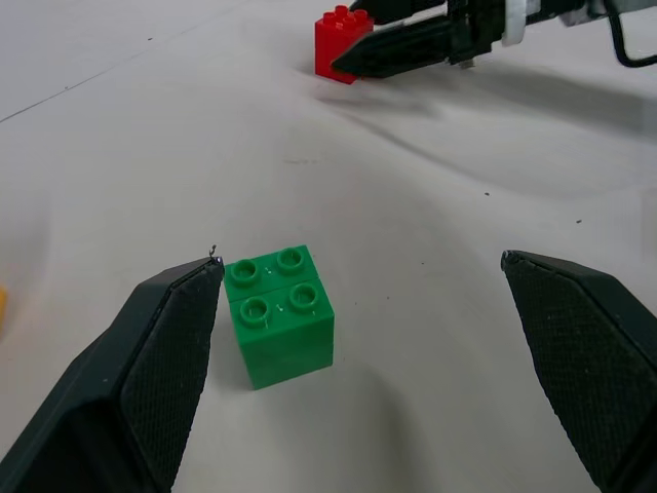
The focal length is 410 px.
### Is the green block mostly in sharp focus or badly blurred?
Mostly in sharp focus

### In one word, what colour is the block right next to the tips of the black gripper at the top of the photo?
Red

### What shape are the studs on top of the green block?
Round, short cylinders

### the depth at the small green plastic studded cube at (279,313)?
13.1 centimetres

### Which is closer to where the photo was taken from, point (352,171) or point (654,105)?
point (352,171)

